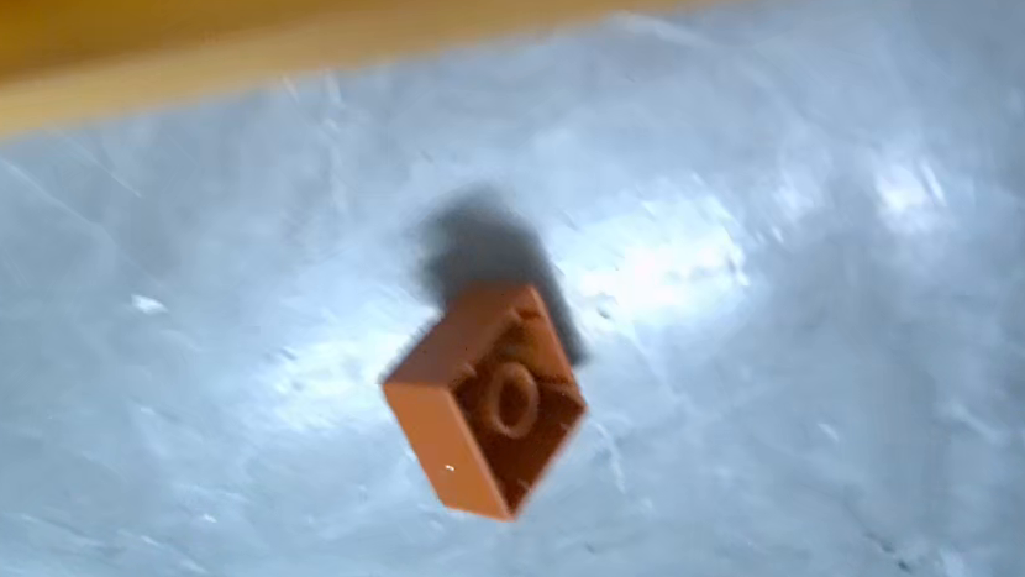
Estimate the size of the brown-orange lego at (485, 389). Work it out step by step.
Real size ≈ 3.7 cm
Edge pixels: (445, 314), (535, 484)
Size in pixels = √((535 - 445)² + (484 - 314)²) = 192 px
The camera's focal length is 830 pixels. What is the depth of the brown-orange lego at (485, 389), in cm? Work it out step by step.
Depth = focal length · real size / size in pixels = 830 · 3.7 / 192 = 16.0 cm
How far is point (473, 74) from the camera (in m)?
0.158
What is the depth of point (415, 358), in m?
0.164
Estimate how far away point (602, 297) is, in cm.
17.5
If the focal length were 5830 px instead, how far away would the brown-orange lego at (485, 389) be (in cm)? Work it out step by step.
Depth = focal length · real size / size in pixels = 5830 · 3.7 / 192 = 112.3 cm
